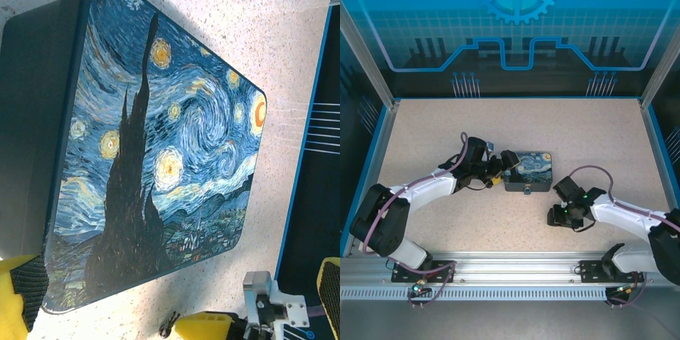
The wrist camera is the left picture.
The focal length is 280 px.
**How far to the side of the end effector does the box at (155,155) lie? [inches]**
Just about 0.5 in left.

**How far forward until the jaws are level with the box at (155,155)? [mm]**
Roughly 53 mm.

